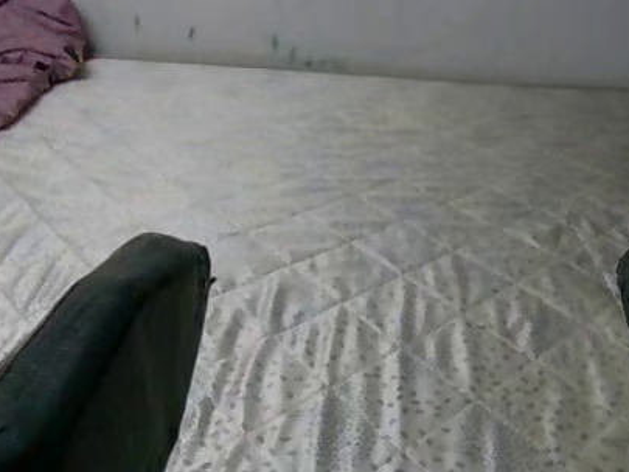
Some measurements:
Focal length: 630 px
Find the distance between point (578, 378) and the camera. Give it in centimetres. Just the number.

61.5

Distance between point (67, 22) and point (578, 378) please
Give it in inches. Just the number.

46.9

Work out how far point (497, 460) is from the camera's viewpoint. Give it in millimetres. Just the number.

537

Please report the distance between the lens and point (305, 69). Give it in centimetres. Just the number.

136.4

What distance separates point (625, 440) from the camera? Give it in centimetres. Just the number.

55.3

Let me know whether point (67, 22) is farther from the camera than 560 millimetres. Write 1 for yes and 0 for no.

1

